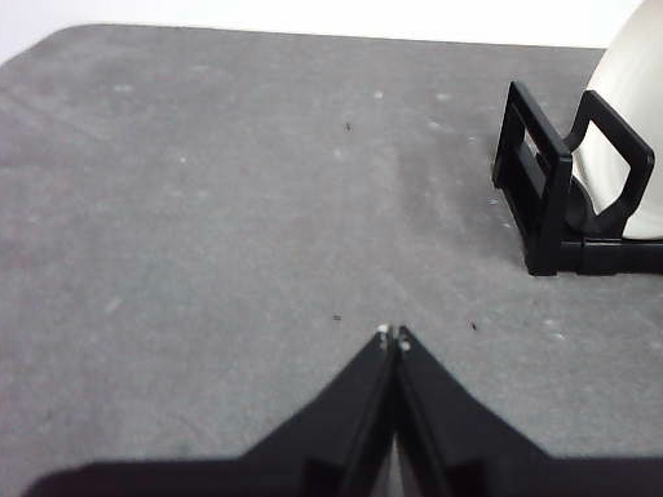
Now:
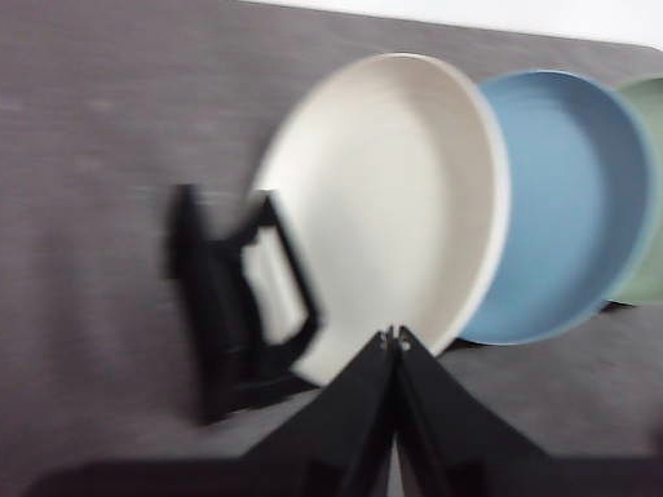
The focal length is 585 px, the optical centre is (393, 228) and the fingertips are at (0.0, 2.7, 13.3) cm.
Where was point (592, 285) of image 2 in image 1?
out of view
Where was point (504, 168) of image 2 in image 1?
out of view
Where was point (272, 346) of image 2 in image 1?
[600, 213]
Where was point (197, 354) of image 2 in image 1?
[524, 229]
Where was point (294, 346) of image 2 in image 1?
[622, 200]
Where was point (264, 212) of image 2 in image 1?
[588, 103]
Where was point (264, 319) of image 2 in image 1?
[591, 199]
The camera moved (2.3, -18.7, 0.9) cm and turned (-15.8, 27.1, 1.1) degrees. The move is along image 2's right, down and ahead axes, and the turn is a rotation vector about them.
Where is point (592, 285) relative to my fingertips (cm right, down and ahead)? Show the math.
In image 1: out of view, so can't triangulate
Depth ~ 37.0 cm
Right of the camera = (x - centre x) * depth / focal length = (592 - 393) * 37.0 / 585 = 12.6 cm
Down from the camera = (y - centre y) * depth / focal length = (285 - 228) * 37.0 / 585 = 3.6 cm
Offset = (right, down, depth) - fingertips = (12.6, 3.6, 37.0) - (0.0, 2.7, 13.3) = (12.6, 0.9, 23.7) cm
Would closing now pinch that exact spot? no
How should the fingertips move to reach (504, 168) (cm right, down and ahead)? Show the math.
In image 1: out of view, so can't triangulate
Depth ~ 31.6 cm
Right of the camera = (x - centre x) * depth / focal length = (504 - 393) * 31.6 / 585 = 6.0 cm
Down from the camera = (y - centre y) * depth / focal length = (168 - 228) * 31.6 / 585 = -3.2 cm
Offset = (right, down, depth) - fingertips = (6.0, -3.2, 31.6) - (0.0, 2.7, 13.3) = (6.0, -5.9, 18.3) cm
Would closing now pinch that exact spot? no
